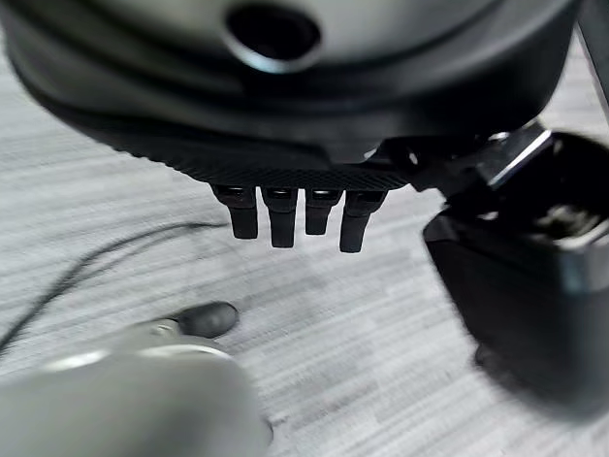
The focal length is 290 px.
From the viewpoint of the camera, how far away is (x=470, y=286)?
0.292ft

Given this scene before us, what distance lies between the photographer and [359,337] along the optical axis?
0.630 meters

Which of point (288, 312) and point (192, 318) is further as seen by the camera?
point (288, 312)

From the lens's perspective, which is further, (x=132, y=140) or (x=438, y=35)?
(x=132, y=140)

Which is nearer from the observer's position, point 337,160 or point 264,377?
point 337,160

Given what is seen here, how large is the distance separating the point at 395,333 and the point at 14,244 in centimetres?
74.0

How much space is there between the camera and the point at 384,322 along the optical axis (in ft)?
2.132

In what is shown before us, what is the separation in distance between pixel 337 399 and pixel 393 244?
360 millimetres

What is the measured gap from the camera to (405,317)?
0.664 meters

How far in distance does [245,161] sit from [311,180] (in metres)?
0.019

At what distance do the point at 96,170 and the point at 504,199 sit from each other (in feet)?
2.158

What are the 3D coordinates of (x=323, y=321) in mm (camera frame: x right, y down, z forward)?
(41, 199, 616)

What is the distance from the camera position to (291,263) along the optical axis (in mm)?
618

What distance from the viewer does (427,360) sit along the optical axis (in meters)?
0.660

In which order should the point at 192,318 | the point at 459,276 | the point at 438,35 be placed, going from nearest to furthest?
the point at 438,35
the point at 459,276
the point at 192,318

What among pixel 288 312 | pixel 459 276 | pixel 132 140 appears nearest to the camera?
pixel 132 140

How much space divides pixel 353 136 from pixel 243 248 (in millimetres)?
555

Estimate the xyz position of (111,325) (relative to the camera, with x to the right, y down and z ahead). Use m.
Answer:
(-0.334, 0.169, 0.520)

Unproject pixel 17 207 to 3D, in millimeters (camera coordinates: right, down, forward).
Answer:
(-489, -36, 524)

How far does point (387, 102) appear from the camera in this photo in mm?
55

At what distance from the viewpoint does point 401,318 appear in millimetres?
661

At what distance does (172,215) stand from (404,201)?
517 millimetres

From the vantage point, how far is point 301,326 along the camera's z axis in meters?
0.603
